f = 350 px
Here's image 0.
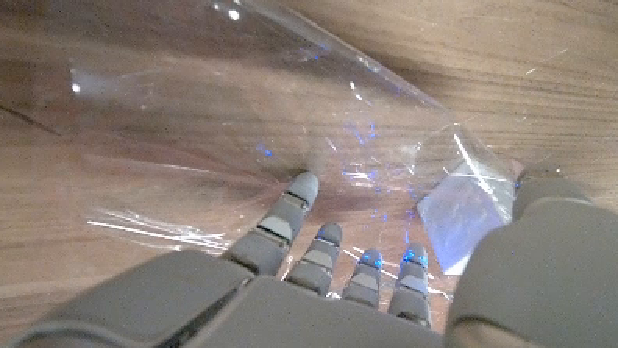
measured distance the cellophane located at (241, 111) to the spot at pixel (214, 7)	31 mm.
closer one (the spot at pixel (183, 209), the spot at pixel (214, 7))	The spot at pixel (214, 7).
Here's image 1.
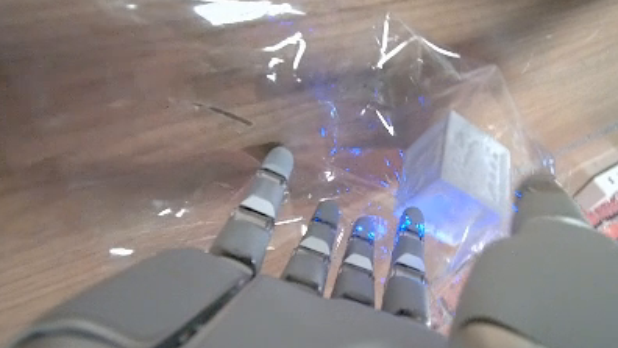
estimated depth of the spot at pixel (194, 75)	150 mm.
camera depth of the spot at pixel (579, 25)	233 mm.
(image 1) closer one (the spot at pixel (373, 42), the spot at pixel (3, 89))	The spot at pixel (3, 89).
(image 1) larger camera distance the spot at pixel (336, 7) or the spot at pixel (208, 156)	The spot at pixel (208, 156).
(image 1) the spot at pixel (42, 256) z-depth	183 mm.
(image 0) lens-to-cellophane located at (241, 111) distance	138 mm.
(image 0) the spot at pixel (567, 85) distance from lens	173 mm.
